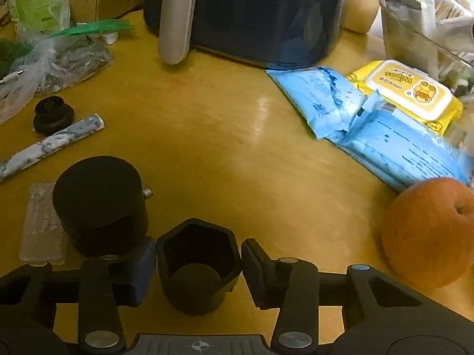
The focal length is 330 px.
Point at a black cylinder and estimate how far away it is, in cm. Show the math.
Location: (100, 204)
Edge pixels: (59, 219), (145, 195)
Apparent size = sqrt((145 - 59)^2 + (219 - 195)^2) = 89 px
True size: about 5.4 cm
Depth = focal length * true size / apparent size = 330 * 5.4 / 89 = 20.0 cm
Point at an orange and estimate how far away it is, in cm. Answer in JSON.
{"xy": [432, 231], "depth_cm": 16.5}
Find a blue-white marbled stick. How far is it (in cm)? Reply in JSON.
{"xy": [43, 149], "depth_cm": 26.0}
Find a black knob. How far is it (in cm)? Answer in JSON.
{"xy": [53, 116], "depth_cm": 27.8}
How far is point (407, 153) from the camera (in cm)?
23.7
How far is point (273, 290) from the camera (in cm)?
9.9
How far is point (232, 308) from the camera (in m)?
0.189
